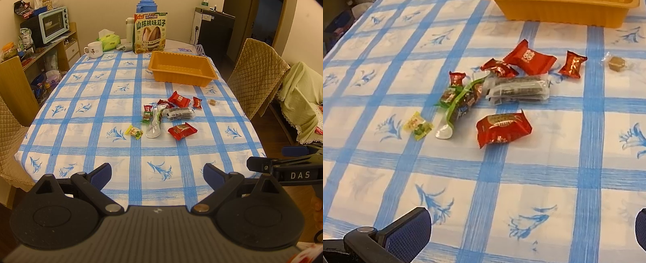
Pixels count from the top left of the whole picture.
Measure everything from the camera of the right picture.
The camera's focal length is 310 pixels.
how much farther is the surface at (375, 15) compared to the snacks at pixel (504, 129)
Use m.
The surface at (375, 15) is 0.384 meters farther back.
how much farther is the surface at (412, 11) compared to the surface at (341, 98)
Use m.
The surface at (412, 11) is 0.154 meters farther back.
how much farther is the surface at (359, 127) compared to the surface at (451, 129)
Use m.
The surface at (359, 127) is 0.068 meters farther back.
depth from camera for the surface at (592, 27)
Use m.
Close to 0.508 meters.
Say how far the snacks at pixel (504, 129) is from the surface at (341, 98). Use m.
0.354 meters or so.
How far is the surface at (412, 11) to the surface at (359, 127)? Use m.
That's roughly 0.360 meters.
